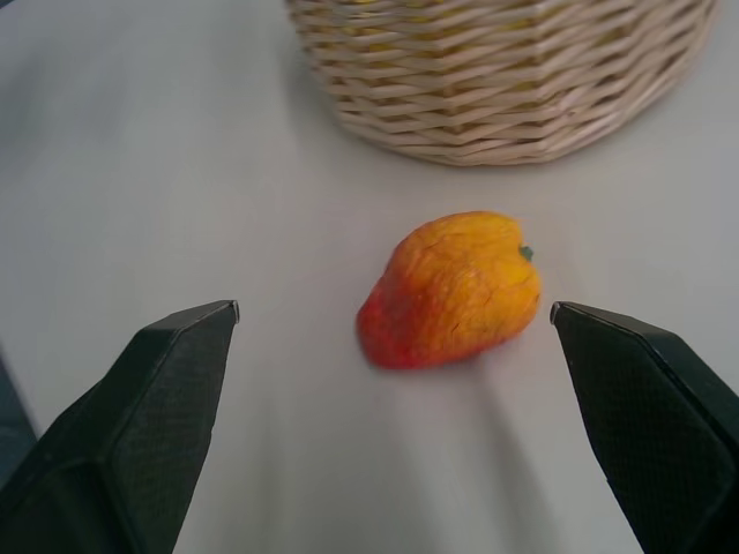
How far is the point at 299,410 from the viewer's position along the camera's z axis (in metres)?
0.185

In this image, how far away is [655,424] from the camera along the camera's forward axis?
6.6 centimetres

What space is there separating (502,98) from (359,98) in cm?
6.5

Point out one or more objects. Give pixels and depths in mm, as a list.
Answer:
- red-and-yellow mango (449, 289): 146 mm

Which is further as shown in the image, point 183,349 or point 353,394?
point 353,394

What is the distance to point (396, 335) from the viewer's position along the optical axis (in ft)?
0.520

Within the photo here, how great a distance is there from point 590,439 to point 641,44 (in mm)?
162

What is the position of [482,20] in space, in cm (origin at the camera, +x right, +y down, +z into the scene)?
(4.0, -8.7, 15.5)

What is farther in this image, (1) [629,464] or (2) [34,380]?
(2) [34,380]

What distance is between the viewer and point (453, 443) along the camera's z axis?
0.164 m

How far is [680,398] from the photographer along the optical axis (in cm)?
6.2

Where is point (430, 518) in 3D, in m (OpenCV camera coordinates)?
(0.022, 0.082, 0.153)

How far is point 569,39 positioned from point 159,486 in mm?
181

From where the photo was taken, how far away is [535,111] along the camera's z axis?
18.2cm

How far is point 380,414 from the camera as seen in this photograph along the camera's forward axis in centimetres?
17.6

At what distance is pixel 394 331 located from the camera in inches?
6.26

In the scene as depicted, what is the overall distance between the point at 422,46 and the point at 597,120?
0.274 feet

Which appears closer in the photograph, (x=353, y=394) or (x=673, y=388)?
(x=673, y=388)
